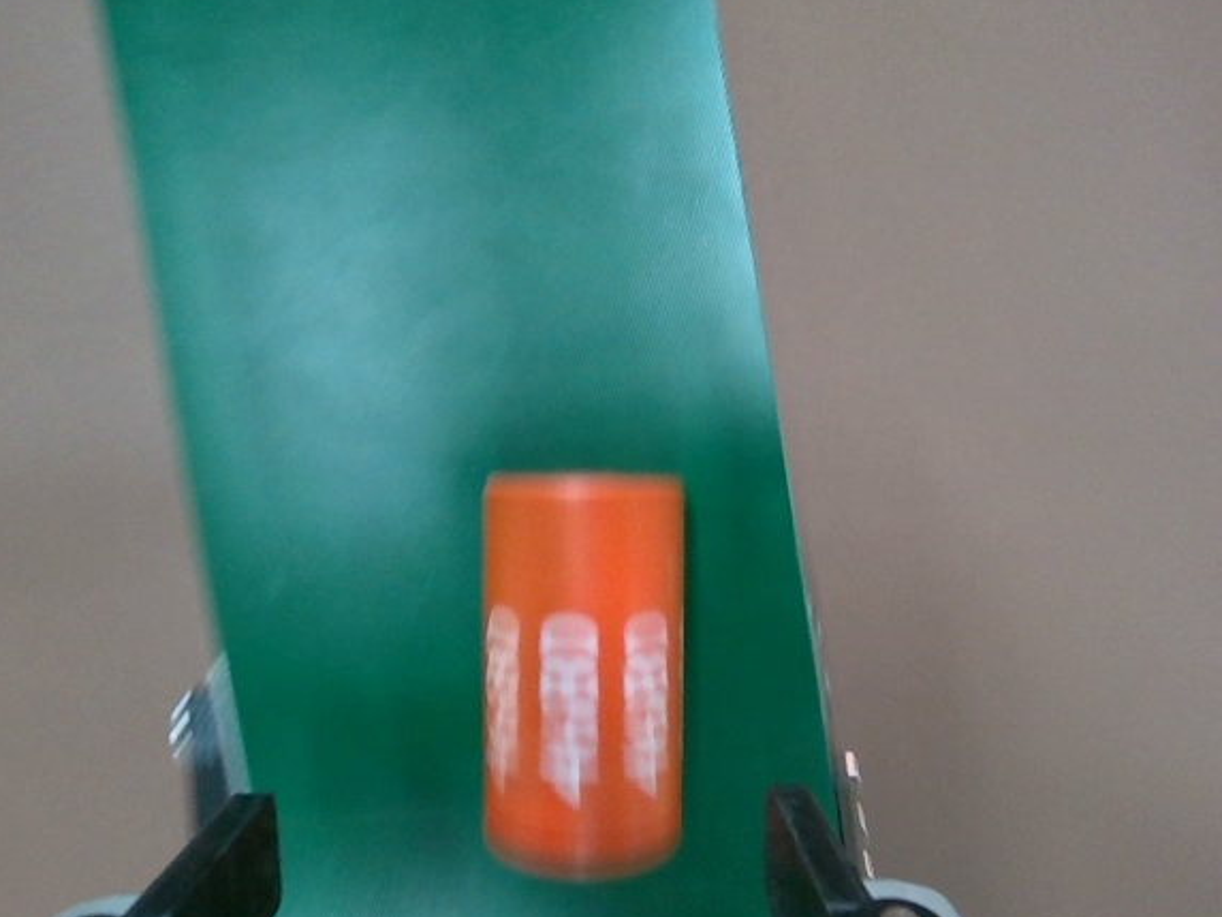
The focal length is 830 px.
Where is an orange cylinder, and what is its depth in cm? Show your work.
Position in the image: (584, 548)
Opposite edges: (584, 475), (584, 877)
Span in pixels = 877 - 475 = 402 px
Actual span: about 9.0 cm
Depth = focal length * actual span / span in pixels = 830 * 9.0 / 402 = 18.6 cm
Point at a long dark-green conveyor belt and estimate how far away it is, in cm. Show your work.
Position in the image: (441, 197)
Opposite edges: (200, 518), (776, 428)
Span in pixels = sqrt((776 - 200)^2 + (518 - 428)^2) = 583 px
Actual span: about 14.3 cm
Depth = focal length * actual span / span in pixels = 830 * 14.3 / 583 = 20.4 cm
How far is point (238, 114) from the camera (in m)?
0.199
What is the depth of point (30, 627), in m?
0.268
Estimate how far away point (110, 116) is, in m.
0.265
